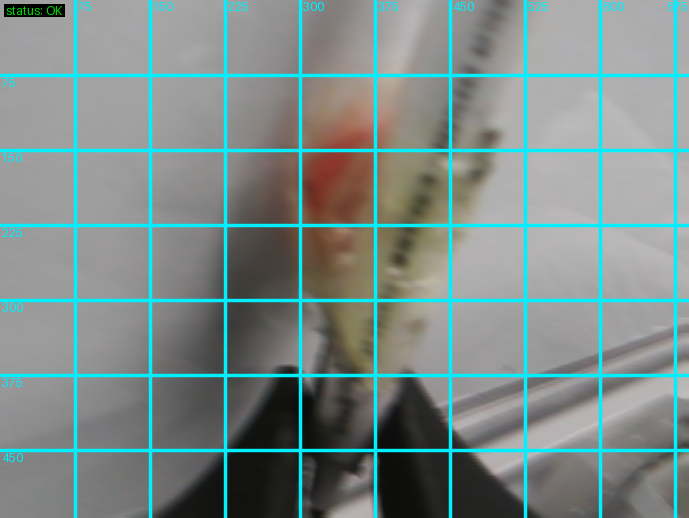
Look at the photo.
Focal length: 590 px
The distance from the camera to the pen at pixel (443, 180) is 0.082 metres.
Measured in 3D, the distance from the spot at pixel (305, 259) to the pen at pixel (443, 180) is 0.029 metres.
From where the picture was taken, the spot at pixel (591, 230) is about 0.184 metres away.
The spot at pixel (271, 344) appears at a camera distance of 0.122 metres.
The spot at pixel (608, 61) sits 0.137 metres from the camera.
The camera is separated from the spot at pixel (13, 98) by 0.070 metres.
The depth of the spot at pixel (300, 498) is 0.089 metres.
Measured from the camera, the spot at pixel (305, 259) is 0.100 metres away.
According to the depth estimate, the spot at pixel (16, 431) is 0.099 metres from the camera.
